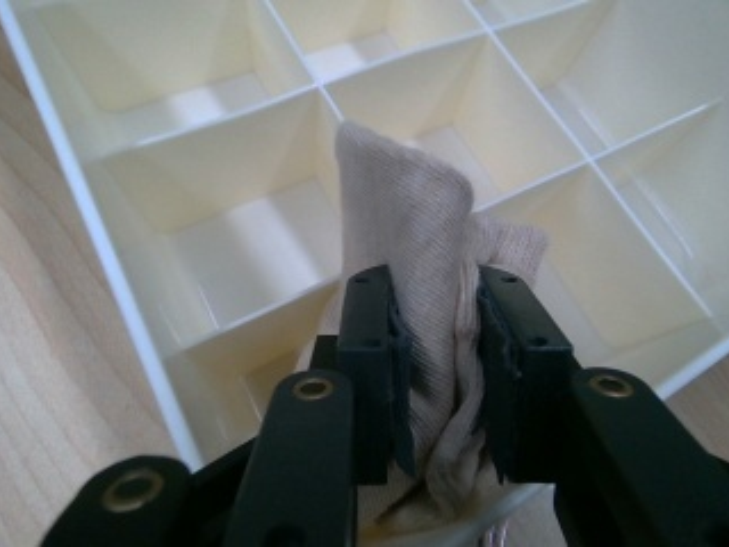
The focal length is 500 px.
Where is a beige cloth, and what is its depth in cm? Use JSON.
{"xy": [415, 231], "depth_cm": 9.2}
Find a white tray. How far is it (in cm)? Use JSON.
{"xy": [695, 233], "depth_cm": 19.4}
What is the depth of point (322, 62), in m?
0.211
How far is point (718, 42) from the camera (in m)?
0.164
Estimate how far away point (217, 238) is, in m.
0.174
